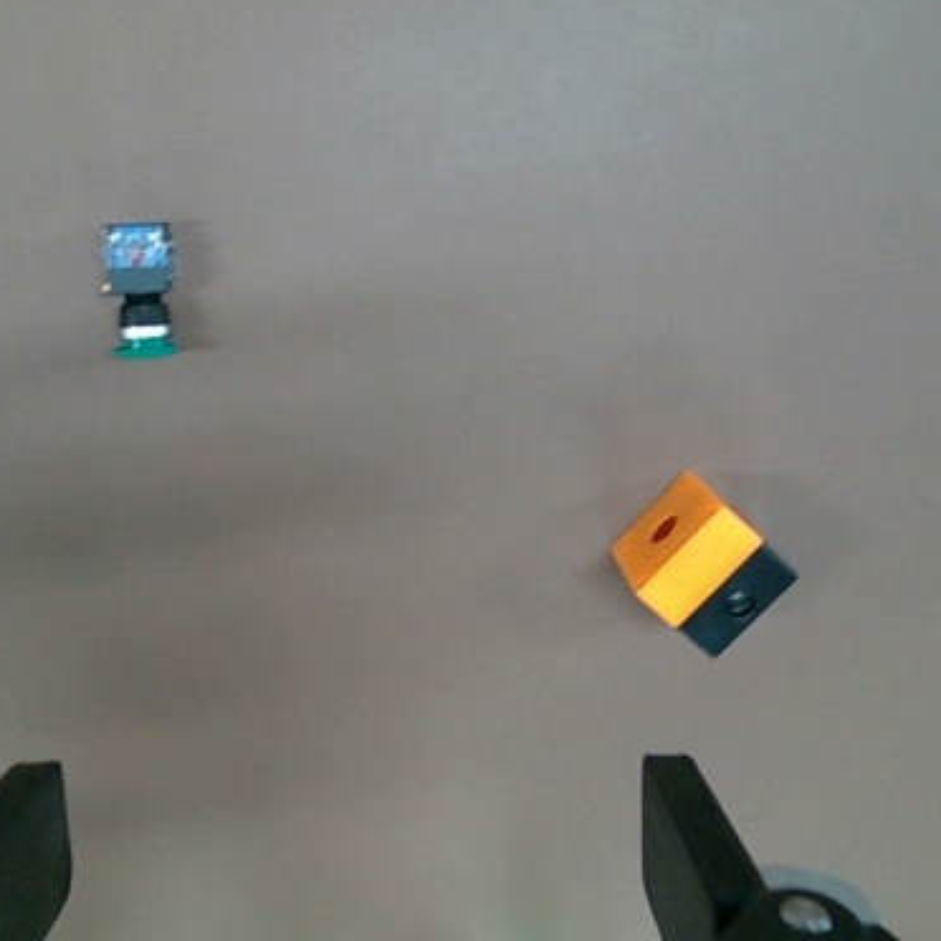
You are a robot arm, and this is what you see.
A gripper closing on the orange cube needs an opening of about 9.4cm.
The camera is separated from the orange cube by 55.6cm.
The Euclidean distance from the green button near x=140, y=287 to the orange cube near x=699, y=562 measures 35.5cm.
